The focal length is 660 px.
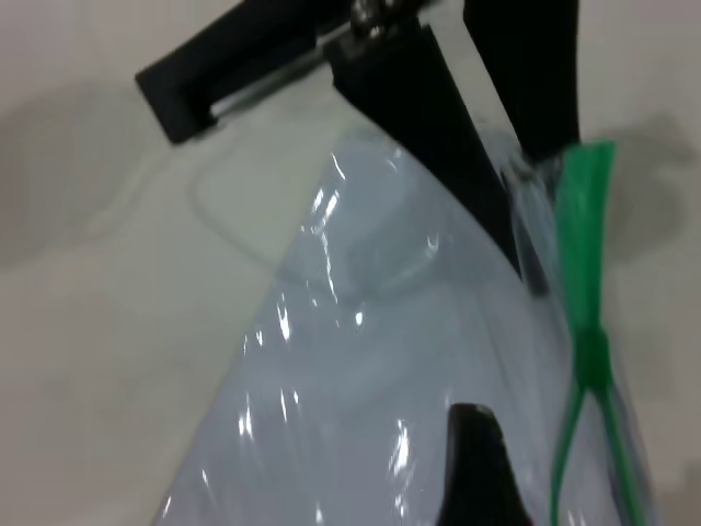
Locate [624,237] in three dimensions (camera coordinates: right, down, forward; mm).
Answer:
(113, -13, 271)

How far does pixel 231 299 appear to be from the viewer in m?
0.324

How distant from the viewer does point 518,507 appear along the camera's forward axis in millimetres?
92

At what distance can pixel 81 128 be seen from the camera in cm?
39.8

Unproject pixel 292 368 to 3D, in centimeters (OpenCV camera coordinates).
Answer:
(-2.3, 4.6, 30.3)

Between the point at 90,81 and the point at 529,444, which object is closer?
the point at 529,444

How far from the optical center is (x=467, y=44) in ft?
1.069

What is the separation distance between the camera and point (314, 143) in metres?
0.338

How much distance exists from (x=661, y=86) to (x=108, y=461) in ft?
0.985

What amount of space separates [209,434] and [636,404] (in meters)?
0.181

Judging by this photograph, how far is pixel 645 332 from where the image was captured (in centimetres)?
25.6

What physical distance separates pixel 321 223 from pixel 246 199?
0.146ft

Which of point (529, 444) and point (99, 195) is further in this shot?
point (99, 195)

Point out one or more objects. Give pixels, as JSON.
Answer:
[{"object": "zipper", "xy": [585, 285]}]

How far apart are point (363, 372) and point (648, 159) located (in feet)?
0.490

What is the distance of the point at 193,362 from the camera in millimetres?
319

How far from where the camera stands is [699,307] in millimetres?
253
